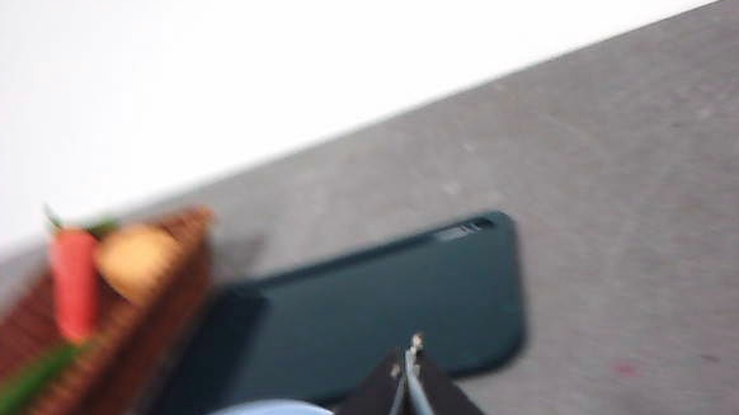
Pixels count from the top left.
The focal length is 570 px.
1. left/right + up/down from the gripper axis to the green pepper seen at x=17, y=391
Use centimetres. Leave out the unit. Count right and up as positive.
[-29.2, -18.0]
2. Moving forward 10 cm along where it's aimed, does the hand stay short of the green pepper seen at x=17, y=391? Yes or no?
yes
